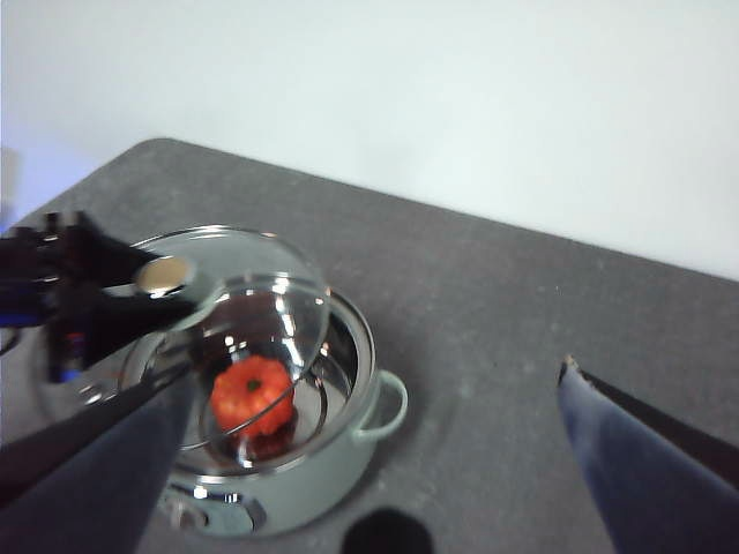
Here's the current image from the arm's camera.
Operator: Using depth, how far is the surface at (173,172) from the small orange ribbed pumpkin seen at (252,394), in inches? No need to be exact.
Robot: 25 inches
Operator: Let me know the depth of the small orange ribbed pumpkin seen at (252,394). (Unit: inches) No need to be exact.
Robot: 19 inches
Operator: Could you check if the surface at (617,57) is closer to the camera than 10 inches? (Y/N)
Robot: N
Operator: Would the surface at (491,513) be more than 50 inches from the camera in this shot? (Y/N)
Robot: N
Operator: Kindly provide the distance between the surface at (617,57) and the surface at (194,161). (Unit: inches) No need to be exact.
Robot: 29 inches
